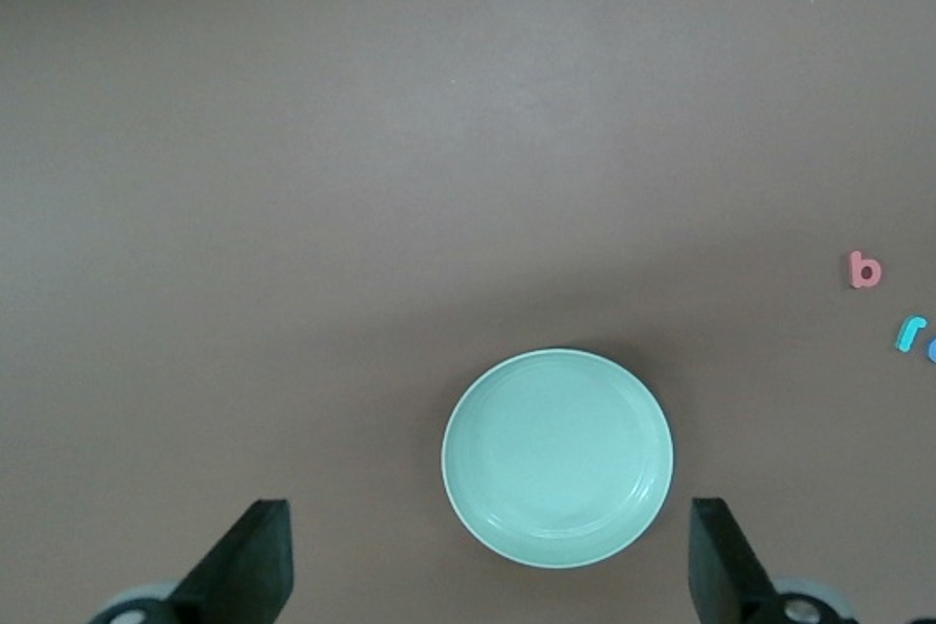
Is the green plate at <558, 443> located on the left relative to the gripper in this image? No.
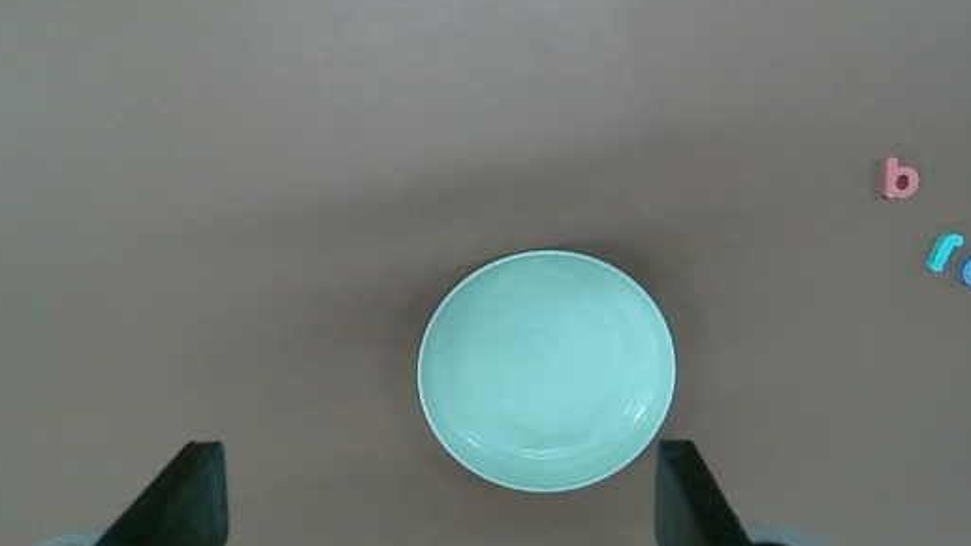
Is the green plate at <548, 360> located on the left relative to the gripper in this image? No.
